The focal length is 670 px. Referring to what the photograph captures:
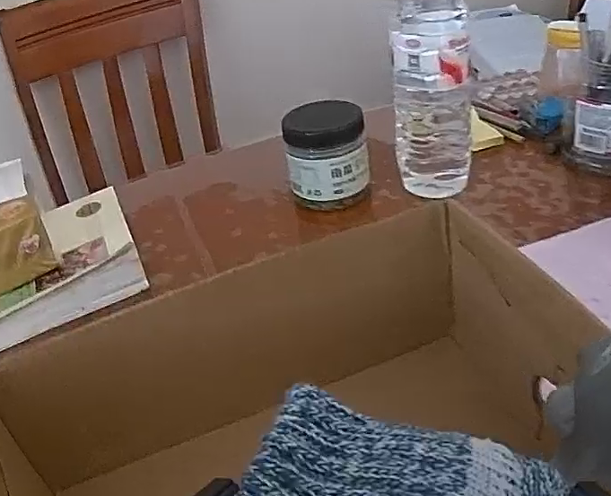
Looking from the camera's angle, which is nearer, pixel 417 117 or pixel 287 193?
pixel 417 117

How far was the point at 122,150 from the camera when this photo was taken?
127.7 cm

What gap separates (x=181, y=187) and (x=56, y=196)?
0.70 metres

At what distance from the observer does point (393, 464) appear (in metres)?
0.13

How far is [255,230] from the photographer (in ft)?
1.91

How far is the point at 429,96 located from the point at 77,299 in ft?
1.05

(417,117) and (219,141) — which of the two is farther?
(219,141)

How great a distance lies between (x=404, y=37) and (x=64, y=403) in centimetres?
36.5

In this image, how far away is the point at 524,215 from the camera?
1.778 ft

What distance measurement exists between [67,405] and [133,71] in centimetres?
99.7

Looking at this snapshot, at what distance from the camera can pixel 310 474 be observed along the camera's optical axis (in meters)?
0.13

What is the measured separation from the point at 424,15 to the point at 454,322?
0.795 feet

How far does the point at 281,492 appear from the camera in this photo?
0.414ft

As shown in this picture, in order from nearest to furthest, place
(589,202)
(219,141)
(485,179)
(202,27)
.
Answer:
1. (589,202)
2. (485,179)
3. (202,27)
4. (219,141)

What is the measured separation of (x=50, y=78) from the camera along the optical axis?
3.851 feet

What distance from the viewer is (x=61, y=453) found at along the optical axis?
0.36 m

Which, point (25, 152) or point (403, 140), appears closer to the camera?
point (403, 140)

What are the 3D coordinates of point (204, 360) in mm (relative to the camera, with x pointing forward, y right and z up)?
(365, -57, -61)

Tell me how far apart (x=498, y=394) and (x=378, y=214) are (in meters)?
0.23

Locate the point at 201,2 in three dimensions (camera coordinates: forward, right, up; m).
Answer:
(1.254, -0.215, 0.486)

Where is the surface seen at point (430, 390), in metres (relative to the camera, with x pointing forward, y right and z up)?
(0.395, 0.075, -0.086)

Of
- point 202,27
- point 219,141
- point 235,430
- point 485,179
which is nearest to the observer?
point 235,430

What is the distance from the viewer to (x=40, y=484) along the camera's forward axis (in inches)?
13.82
